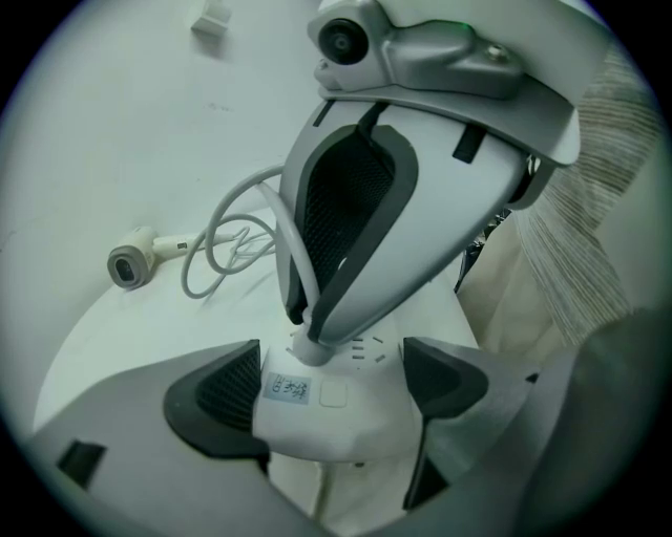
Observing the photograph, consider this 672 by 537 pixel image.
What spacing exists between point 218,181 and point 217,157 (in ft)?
0.21

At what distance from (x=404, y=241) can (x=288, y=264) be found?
0.06 m

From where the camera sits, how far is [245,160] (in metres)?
0.39

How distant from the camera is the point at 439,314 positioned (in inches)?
5.90

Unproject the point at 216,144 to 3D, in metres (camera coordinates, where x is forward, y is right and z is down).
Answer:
(0.289, -0.305, -0.319)

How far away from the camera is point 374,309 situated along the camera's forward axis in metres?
0.06

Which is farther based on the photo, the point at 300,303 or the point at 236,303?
the point at 236,303

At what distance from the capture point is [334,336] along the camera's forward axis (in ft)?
0.25

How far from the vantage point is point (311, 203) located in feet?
0.27

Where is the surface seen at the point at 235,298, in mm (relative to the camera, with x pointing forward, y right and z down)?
(162, -114, 36)

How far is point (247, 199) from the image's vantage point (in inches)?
17.50

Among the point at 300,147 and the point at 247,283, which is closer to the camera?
the point at 300,147

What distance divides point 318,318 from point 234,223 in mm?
384

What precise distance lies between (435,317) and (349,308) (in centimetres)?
13.3

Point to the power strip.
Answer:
(347, 423)

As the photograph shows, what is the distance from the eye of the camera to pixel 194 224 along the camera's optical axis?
0.31 meters

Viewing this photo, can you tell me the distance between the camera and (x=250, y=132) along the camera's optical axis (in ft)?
1.20

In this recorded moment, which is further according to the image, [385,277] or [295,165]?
[295,165]
